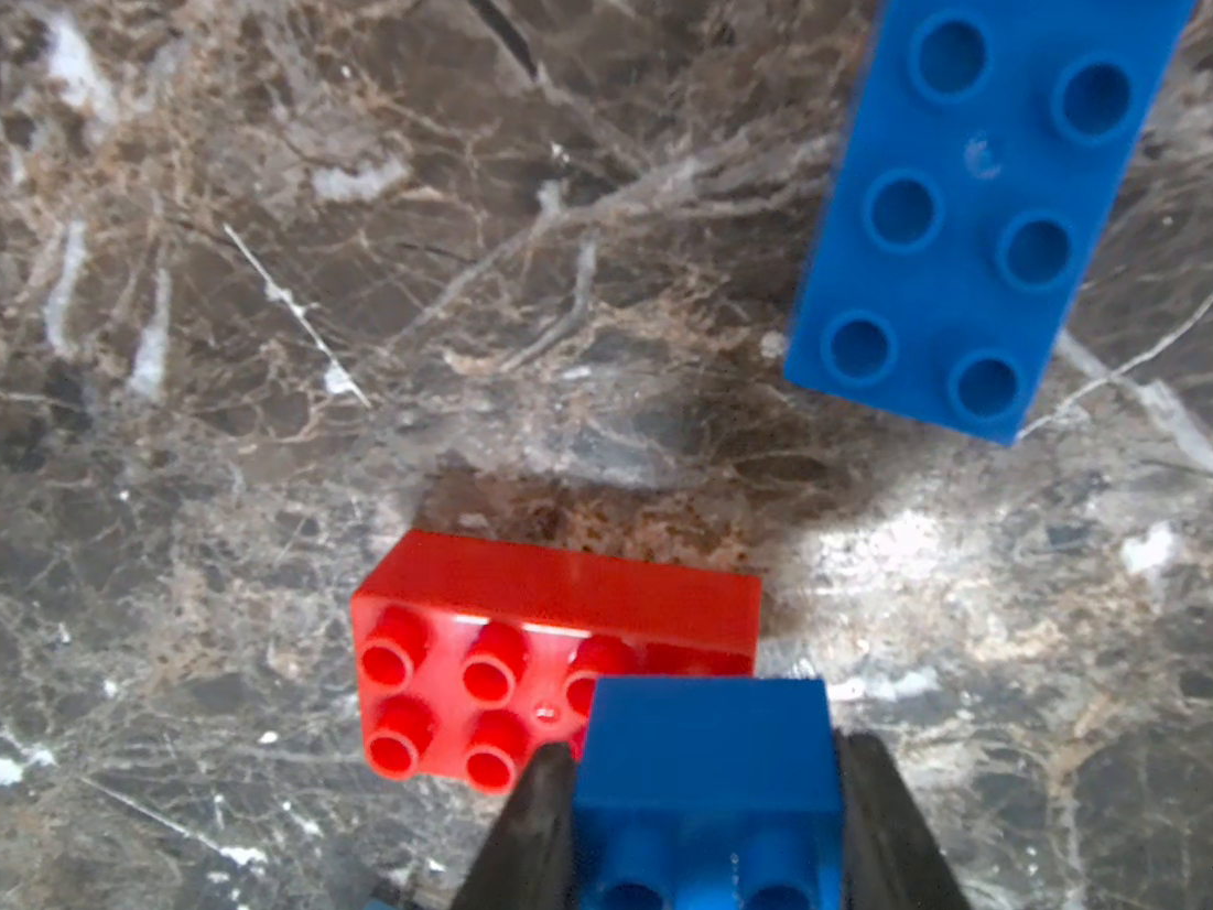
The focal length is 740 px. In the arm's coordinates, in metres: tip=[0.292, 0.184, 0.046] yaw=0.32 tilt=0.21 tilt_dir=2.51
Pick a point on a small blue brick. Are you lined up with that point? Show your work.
Small blue brick: at (706, 889)
Going straight down, the gripper lands at: (714, 781)
Error right in the picture ≈ 0.001 m
Error up in the picture ≈ -0.003 m
Picture right, in the arm's axes = (cos(yaw), sin(yaw)) = (cos(0.32), sin(0.32)) = (0.949, 0.315)
Picture up, in the arm's axes = (-sin(yaw), cos(yaw)) = (-0.315, 0.949)
Move = error right × picture right + error up × picture up = 0.001 × (0.949, 0.315) + (-0.003) × (-0.315, 0.949) = (0.002, -0.003) m
Target = tip + move = (0.292, 0.184) + (0.002, -0.003) = (0.294, 0.181) m
Length of the move = √(0.002² + (-0.003)²) = 0.004 m
Lined up (within 0.02 m)? 0.004 < 0.02, so yes
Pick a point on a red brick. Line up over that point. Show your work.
Red brick: at (479, 685)
Going straight down, the gripper lands at: (714, 781)
Error right in the picture ≈ -0.039 m
Error up in the picture ≈ -0.003 m
Picture right, in the arm's axes = (cos(yaw), sin(yaw)) = (cos(0.32), sin(0.32)) = (0.949, 0.315)
Picture up, in the arm's axes = (-sin(yaw), cos(yaw)) = (-0.315, 0.949)
Move = error right × picture right + error up × picture up = -0.039 × (0.949, 0.315) + (-0.003) × (-0.315, 0.949) = (-0.036, -0.015) m
Target = tip + move = (0.292, 0.184) + (-0.036, -0.015) = (0.256, 0.169) m
Length of the move = √((-0.036)² + (-0.015)²) = 0.039 m
Lined up before the move (within 0.02 m)? 0.039 ≥ 0.02, so no
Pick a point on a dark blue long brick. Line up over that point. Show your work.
Dark blue long brick: at (1010, 123)
Going straight down, the gripper lands at: (714, 781)
Error right in the picture ≈ 0.032 m
Error up in the picture ≈ 0.076 m
Picture right, in the arm's axes = (cos(yaw), sin(yaw)) = (cos(0.32), sin(0.32)) = (0.949, 0.315)
Picture up, in the arm's axes = (-sin(yaw), cos(yaw)) = (-0.315, 0.949)
Move = error right × picture right + error up × picture up = 0.032 × (0.949, 0.315) + 0.076 × (-0.315, 0.949) = (0.006, 0.082) m
Target = tip + move = (0.292, 0.184) + (0.006, 0.082) = (0.298, 0.266) m
Length of the move = √(0.006² + 0.082²) = 0.082 m
Lined up before the move (within 0.02 m)? 0.082 ≥ 0.02, so no
